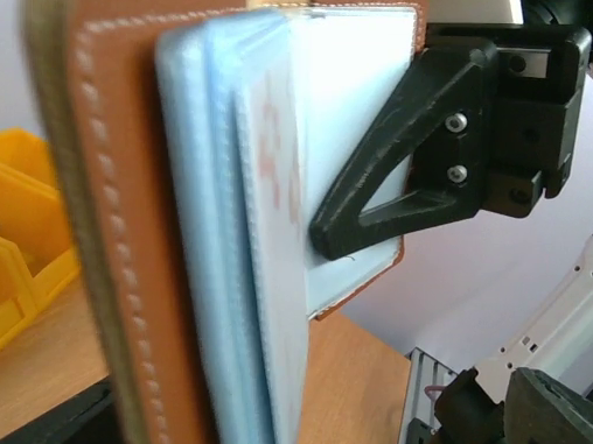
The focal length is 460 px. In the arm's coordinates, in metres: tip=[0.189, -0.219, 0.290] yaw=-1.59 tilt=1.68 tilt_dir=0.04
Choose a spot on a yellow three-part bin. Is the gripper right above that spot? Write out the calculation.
Yellow three-part bin: at (13, 269)
Spot straight below the gripper: below the picture
Error right in the picture ≈ -0.197 m
Error up in the picture ≈ 0.270 m
Picture right, in the arm's axes = (cos(yaw), sin(yaw)) = (cos(-1.59), sin(-1.59)) = (-0.019, -1.000)
Picture up, in the arm's axes = (-sin(yaw), cos(yaw)) = (1.000, -0.019)
Move = error right × picture right + error up × picture up = -0.197 × (-0.019, -1.000) + 0.270 × (1.000, -0.019) = (0.274, 0.192) m
Target = tip + move = (0.189, -0.219) + (0.274, 0.192) = (0.463, -0.027) m
Distance to move = √(0.274² + 0.192²) = 0.335 m
Lined up (within 0.02 m)? 0.335 ≥ 0.02, so no
